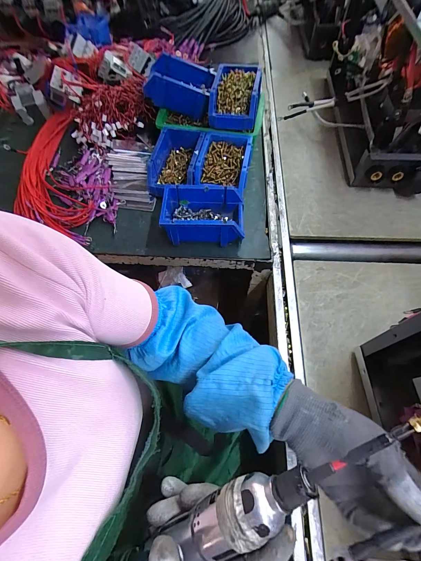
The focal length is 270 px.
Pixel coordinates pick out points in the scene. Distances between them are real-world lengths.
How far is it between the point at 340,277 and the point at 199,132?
44.7cm

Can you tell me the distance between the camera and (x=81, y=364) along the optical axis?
0.722 feet

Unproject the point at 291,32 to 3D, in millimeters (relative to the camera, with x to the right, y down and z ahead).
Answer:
(316, -973, 1043)

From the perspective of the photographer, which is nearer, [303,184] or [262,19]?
[303,184]

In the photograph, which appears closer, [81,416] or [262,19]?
[81,416]

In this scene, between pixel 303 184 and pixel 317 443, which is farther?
pixel 303 184

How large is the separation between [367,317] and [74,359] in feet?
1.60

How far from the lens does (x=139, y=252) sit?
54.2 centimetres

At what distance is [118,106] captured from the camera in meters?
0.62

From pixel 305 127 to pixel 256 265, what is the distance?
49.7cm

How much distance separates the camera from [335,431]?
9.65 inches

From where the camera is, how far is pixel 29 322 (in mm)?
186

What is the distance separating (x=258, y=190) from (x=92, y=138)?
0.42 meters

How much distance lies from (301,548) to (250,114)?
30.02 inches

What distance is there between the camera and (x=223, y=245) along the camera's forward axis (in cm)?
55.4

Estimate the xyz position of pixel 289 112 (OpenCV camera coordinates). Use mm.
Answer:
(216, -461, 729)

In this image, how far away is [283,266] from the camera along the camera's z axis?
1.849 ft

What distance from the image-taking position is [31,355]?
0.19 metres

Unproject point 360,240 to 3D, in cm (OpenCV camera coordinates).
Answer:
(33.3, -8.9, 59.1)

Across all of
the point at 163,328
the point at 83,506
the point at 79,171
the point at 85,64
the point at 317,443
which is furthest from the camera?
the point at 85,64

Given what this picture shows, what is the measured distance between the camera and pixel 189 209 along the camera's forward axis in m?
0.57

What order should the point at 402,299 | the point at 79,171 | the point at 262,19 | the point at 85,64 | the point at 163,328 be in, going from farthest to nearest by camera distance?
1. the point at 262,19
2. the point at 85,64
3. the point at 79,171
4. the point at 402,299
5. the point at 163,328

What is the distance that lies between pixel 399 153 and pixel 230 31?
3.203 ft
